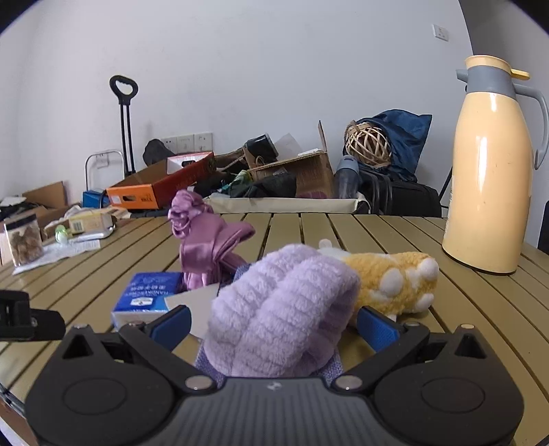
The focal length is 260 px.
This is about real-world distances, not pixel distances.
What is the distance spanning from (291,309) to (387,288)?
0.089 m

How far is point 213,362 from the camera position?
123mm

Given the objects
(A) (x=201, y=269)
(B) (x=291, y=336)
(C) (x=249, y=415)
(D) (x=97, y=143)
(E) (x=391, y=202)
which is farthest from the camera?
(D) (x=97, y=143)

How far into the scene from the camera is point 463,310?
199 millimetres

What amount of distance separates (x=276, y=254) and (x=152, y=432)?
11.4 centimetres

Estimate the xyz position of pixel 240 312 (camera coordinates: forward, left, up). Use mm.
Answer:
(119, 17, -31)

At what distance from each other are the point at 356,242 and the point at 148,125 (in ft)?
3.721

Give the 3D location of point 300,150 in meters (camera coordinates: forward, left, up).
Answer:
(0.949, -0.096, 0.383)

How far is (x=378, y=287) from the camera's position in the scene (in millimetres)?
167

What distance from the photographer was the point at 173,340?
0.105 meters

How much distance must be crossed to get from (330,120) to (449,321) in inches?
40.16

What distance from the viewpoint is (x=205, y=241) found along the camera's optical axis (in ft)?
0.571

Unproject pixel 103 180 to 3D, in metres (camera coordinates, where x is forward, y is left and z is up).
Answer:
(1.109, 0.925, 0.362)

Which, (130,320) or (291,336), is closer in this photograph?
(291,336)

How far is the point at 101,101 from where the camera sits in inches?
37.83

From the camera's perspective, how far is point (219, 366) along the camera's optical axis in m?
0.121

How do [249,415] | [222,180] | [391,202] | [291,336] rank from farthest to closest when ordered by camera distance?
[222,180] → [391,202] → [291,336] → [249,415]

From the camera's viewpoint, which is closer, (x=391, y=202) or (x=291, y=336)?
(x=291, y=336)

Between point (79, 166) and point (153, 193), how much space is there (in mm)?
974

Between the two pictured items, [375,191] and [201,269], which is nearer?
[201,269]

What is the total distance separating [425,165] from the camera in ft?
3.339

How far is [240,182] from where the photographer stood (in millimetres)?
749

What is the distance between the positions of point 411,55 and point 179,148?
4.037ft
